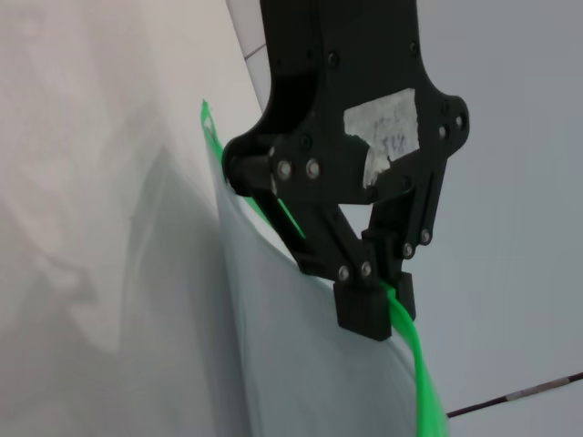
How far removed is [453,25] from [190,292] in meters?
0.330

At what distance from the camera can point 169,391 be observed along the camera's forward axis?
309 mm

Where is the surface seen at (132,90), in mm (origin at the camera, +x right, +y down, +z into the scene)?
(-117, -92, 395)

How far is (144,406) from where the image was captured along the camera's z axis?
11.44 inches

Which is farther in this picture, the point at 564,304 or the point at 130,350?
the point at 564,304

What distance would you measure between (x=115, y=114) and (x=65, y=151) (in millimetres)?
59

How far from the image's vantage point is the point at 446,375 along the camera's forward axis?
0.441m

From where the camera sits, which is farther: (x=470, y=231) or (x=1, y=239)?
(x=470, y=231)

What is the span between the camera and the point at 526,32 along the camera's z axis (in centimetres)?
46.0

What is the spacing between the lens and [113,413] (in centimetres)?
27.4

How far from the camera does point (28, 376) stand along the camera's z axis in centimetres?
24.8

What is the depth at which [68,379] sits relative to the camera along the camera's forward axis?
0.263 m

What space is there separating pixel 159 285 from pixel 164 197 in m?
0.068

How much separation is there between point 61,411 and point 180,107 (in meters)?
0.257

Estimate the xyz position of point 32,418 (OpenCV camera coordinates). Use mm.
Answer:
(-115, 86, 241)

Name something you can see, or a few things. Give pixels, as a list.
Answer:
- zipper [415,357]
- bag [301,364]

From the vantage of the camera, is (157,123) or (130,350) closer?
(130,350)

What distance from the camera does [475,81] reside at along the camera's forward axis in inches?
18.63
